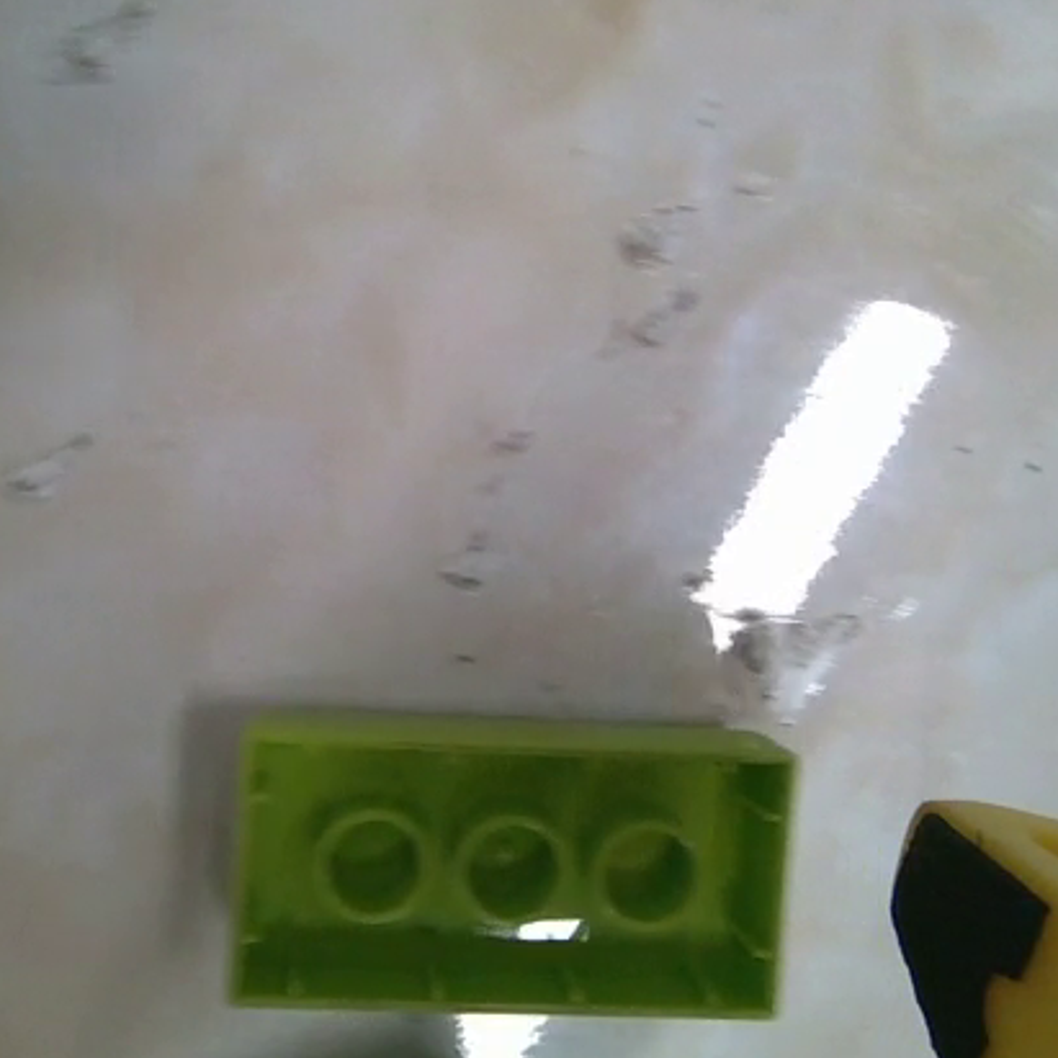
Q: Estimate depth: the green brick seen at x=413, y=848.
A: 11.9cm
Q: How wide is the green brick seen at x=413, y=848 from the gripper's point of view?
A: 3.3cm
